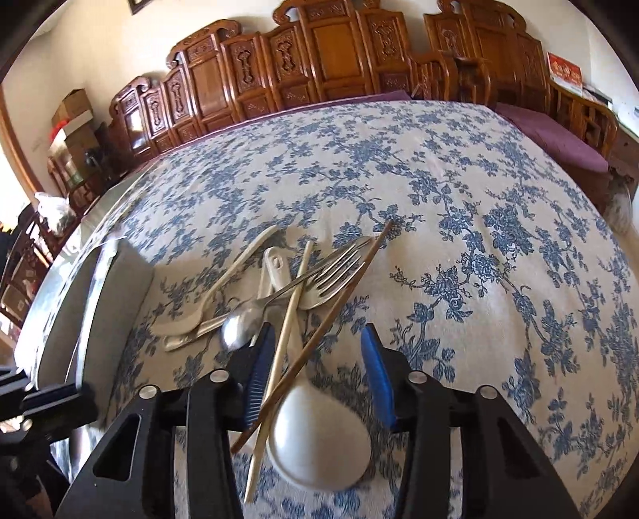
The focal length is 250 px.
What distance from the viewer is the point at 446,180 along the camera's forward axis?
0.231m

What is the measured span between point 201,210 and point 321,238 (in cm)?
19.1

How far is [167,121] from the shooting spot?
112.6 centimetres

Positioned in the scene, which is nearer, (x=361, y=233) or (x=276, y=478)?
(x=276, y=478)

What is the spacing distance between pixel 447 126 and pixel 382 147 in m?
0.156

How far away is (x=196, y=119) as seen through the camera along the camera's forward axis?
3.655ft

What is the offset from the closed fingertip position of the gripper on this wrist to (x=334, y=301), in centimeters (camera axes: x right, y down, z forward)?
(1.0, -1.4, 3.9)

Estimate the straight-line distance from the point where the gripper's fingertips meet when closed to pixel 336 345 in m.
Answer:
0.025

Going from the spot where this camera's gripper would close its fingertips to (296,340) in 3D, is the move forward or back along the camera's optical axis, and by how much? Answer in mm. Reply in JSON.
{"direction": "forward", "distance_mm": 19}

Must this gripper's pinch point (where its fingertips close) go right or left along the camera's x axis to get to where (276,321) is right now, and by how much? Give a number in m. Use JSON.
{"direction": "left", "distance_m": 0.029}

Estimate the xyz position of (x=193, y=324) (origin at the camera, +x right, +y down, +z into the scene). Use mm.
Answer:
(-102, 45, 180)

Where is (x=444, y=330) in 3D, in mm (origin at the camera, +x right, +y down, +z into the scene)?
(80, 39, 138)

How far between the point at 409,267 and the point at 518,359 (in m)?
0.105

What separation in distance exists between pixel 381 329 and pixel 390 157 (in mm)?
229

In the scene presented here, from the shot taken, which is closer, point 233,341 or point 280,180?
point 233,341

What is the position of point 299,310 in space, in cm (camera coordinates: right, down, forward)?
(-1.3, 2.9, 17.0)

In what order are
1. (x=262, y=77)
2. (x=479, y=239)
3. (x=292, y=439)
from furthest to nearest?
(x=262, y=77) > (x=479, y=239) > (x=292, y=439)

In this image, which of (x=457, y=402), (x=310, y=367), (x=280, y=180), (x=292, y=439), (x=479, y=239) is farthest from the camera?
(x=280, y=180)

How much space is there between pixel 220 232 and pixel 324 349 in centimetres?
18.1

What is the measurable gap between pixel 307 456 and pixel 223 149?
0.545 m

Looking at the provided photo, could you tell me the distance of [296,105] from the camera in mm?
1023

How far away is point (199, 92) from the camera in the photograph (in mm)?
1003

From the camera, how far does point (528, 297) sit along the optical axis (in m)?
0.131

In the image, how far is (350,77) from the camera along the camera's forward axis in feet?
2.896

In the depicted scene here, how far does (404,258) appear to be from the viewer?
180 mm

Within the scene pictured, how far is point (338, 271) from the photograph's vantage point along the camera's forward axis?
184 millimetres

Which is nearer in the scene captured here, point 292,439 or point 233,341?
point 292,439
